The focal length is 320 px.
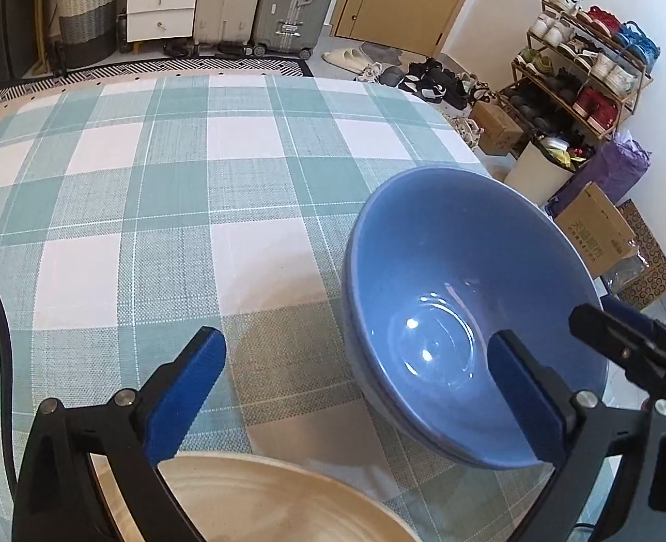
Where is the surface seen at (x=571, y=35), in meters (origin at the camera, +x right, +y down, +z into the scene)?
(1.482, -1.430, 1.128)

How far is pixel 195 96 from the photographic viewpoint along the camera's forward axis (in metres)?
0.37

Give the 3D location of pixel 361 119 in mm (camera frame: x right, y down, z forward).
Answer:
(41, -230, 444)

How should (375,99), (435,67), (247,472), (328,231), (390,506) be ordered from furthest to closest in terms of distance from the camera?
(435,67) → (375,99) → (328,231) → (390,506) → (247,472)

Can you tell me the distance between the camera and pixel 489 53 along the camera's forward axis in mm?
2016

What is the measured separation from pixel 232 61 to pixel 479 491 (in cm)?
206.2

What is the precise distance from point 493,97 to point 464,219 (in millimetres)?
2316

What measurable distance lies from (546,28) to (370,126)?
195.8cm

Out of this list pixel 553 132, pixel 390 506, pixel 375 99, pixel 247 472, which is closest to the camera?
pixel 247 472

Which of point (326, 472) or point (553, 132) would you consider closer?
point (326, 472)

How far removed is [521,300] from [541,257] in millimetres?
40

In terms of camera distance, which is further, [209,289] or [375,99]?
[375,99]

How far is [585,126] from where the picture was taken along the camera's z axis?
1.26 meters

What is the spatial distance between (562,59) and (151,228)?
2.41m

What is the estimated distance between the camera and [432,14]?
2090mm

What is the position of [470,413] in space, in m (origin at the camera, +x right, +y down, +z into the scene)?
(0.098, 0.107, 0.200)

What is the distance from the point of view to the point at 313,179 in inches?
13.64

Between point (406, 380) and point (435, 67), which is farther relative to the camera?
point (435, 67)

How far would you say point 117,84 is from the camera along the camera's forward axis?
347mm

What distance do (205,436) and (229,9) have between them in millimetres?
2034

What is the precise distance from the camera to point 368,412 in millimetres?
232

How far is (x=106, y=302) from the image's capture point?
215mm

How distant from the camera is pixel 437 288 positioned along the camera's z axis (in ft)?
0.84
